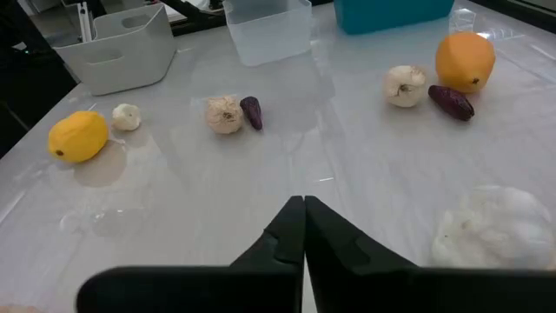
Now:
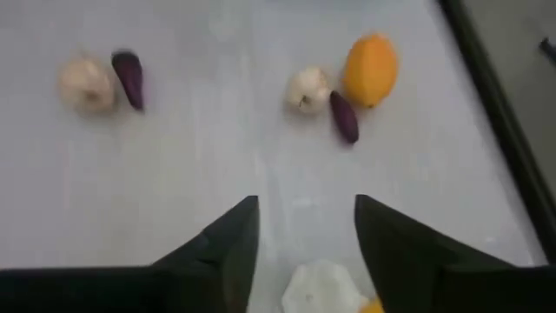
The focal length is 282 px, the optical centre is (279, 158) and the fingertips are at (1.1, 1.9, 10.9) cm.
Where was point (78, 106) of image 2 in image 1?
[217, 131]
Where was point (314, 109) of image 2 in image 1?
[414, 98]
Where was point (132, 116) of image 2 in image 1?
[254, 135]
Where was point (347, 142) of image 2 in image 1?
[461, 120]
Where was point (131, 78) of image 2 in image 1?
[253, 107]
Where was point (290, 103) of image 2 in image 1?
[389, 100]
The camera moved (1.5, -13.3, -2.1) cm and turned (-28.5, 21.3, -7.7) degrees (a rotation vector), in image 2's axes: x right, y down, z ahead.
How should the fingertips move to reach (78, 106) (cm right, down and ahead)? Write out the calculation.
In image 1: (217, 131)
Lens distortion: small
Without the rotation = (217, 131) rotated by (28.5, -21.3, 7.7) degrees = (75, -80)
Parallax in y = -80 - 106 = -186 px
Pixels from centre = -80 - 158 = -238 px
Depth = (focal length * move down - pixels from centre * move ahead) / parallax = (282 * (-13.3) - (-238) * (-2.1)) / (-186) = (-3750.6 - 499.8) / (-186) = -4250.4 / (-186) = 22.9 cm
Right of the camera = (x - centre x) * depth / focal length = (78 - 279) * 22.9 / 282 = -16.3 cm
Down from the camera = (y - centre y) * depth / focal length = (106 - 158) * 22.9 / 282 = -4.2 cm
Offset = (right, down, depth) - fingertips = (-16.3, -4.2, 22.9) - (1.1, 1.9, 10.9) = (-17.4, -6.1, 12.0) cm
Would the fingertips close on that exact spot? no
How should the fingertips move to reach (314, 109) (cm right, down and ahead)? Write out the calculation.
In image 1: (414, 98)
Lens distortion: small
Without the rotation = (414, 98) rotated by (28.5, -21.3, 7.7) degrees = (333, -47)
Parallax in y = -47 - 109 = -156 px
Pixels from centre = -47 - 158 = -205 px
Depth = (focal length * move down - pixels from centre * move ahead) / parallax = (282 * (-13.3) - (-205) * (-2.1)) / (-156) = (-3750.6 - 430.5) / (-156) = -4181.1 / (-156) = 26.8 cm
Right of the camera = (x - centre x) * depth / focal length = (314 - 279) * 26.8 / 282 = 3.3 cm
Down from the camera = (y - centre y) * depth / focal length = (109 - 158) * 26.8 / 282 = -4.7 cm
Offset = (right, down, depth) - fingertips = (3.3, -4.7, 26.8) - (1.1, 1.9, 10.9) = (2.2, -6.6, 15.9) cm
Would the fingertips close on that exact spot? no
